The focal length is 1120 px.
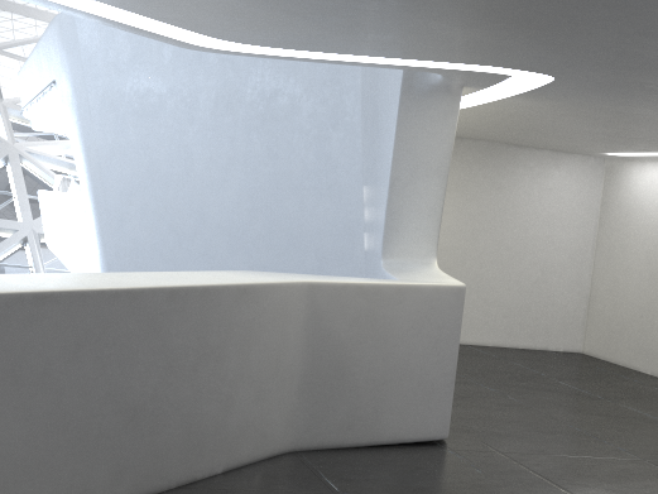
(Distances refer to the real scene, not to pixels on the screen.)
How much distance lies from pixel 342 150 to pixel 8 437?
10246 millimetres

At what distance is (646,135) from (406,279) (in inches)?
220

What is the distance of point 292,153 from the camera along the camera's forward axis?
17663 mm

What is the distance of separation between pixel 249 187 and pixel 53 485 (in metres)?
11.1

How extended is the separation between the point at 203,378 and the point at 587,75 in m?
4.50

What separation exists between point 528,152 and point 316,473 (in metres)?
12.7

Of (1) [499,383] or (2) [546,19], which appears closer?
(2) [546,19]

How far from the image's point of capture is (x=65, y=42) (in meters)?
23.4

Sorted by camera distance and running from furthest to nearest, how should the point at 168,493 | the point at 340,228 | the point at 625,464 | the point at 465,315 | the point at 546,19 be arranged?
the point at 465,315 → the point at 340,228 → the point at 625,464 → the point at 168,493 → the point at 546,19

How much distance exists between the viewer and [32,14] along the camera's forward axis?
5151 centimetres

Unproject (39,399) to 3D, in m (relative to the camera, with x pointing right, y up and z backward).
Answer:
(-1.94, -1.03, -7.45)

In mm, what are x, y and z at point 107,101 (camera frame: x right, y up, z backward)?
(-4318, 2837, -21722)

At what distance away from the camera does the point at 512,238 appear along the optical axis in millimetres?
21594

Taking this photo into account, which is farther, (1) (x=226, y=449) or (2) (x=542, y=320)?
(2) (x=542, y=320)

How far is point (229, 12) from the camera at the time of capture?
830 cm

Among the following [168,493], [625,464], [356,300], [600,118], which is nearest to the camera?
[168,493]

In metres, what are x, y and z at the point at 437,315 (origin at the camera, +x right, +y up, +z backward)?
(1.14, -0.72, -11.89)

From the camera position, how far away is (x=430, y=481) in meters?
10.3

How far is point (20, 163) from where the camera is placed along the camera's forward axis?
49.8 m

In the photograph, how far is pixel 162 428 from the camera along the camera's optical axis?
8825mm

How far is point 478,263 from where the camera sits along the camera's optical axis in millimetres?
21407

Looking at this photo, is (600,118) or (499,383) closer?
(600,118)

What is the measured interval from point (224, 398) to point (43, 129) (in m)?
30.5
